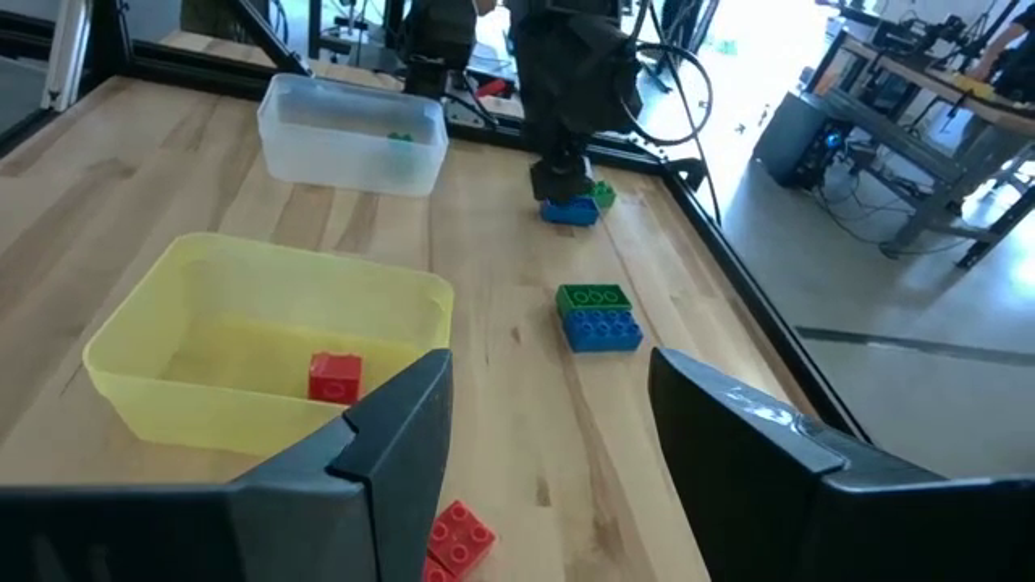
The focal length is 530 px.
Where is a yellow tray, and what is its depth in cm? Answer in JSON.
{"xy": [243, 304], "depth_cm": 38.1}
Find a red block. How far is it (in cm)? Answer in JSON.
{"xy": [335, 371], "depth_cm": 33.7}
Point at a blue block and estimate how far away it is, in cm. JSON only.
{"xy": [599, 330], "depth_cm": 45.3}
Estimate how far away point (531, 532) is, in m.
0.32
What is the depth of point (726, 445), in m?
0.08
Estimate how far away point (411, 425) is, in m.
0.07
